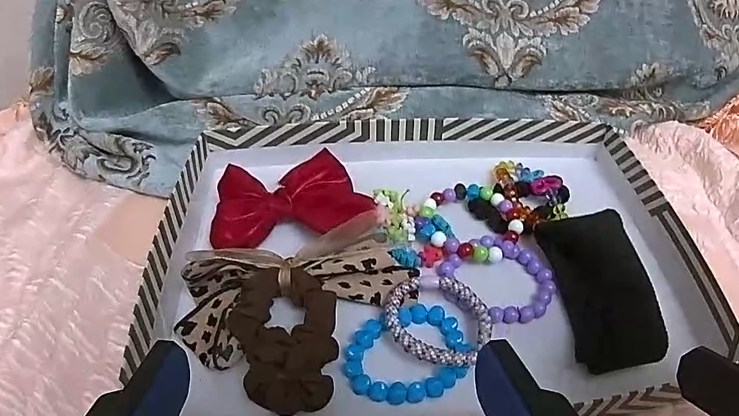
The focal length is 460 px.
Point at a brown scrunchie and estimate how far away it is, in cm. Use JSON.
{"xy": [285, 382], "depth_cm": 20.6}
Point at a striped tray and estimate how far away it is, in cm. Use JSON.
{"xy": [418, 155], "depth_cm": 34.9}
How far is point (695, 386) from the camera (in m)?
0.111
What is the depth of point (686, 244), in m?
0.235
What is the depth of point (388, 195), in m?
0.308
